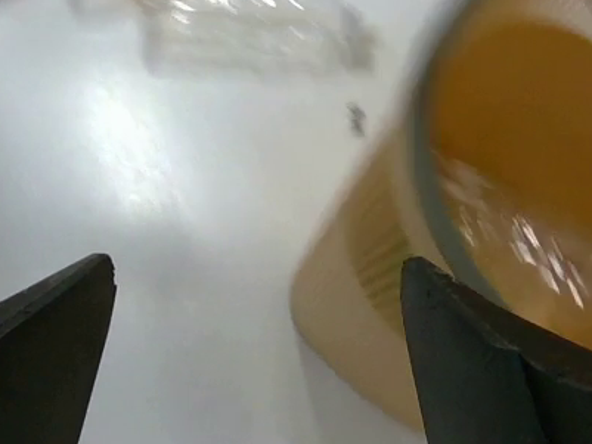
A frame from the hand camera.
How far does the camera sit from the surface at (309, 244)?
roughly 480 millimetres
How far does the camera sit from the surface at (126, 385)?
roughly 419 millimetres
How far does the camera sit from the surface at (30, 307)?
roughly 104 millimetres
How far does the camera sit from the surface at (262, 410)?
roughly 435 millimetres
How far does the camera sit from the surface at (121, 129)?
roughly 473 millimetres
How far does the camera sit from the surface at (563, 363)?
roughly 82 millimetres
